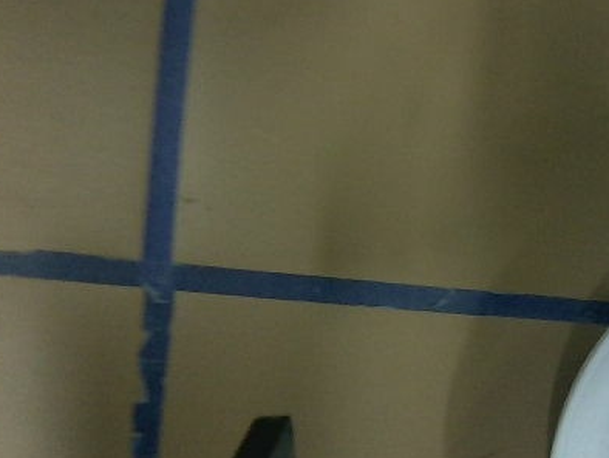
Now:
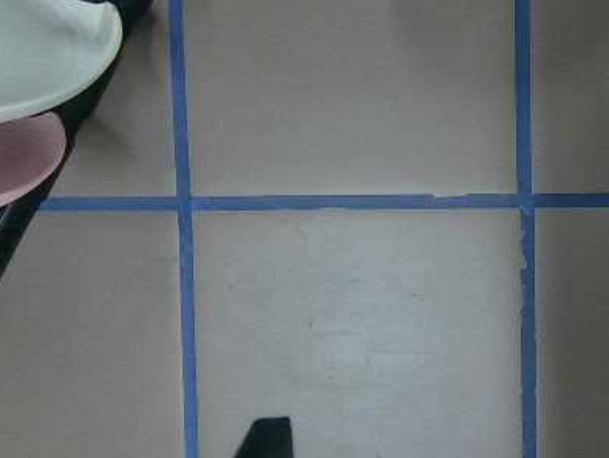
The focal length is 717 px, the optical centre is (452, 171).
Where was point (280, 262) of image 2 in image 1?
out of view
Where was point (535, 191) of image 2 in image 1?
[178, 259]
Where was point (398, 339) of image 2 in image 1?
out of view
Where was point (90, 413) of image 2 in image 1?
out of view
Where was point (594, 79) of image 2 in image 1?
[320, 69]
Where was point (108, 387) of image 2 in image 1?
out of view
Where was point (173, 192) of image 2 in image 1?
out of view
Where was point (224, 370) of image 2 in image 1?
out of view
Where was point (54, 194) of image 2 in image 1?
out of view
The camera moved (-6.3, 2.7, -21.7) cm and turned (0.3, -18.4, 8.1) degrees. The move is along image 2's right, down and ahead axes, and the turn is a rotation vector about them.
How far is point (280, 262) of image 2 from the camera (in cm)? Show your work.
In image 1: out of view, so can't triangulate
Depth ≈ 50.5 cm
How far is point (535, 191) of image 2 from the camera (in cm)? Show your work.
In image 1: (178, 259)
Lens distortion: small
Without the rotation = (178, 259) rotated by (-0.3, 18.4, -8.1) degrees = (434, 277)
Shift in x = 434 − 535 = -101 px
Pixels from centre = 434 − 452 = -18 px
Depth = (focal length × move right − pixels from centre × move ahead) / shift = (717 × (-6.3) − (-18) × (-21.7)) / (-101) = (-4517.1 − 390.6) / (-101) = -4907.7 / (-101) = 48.6 cm
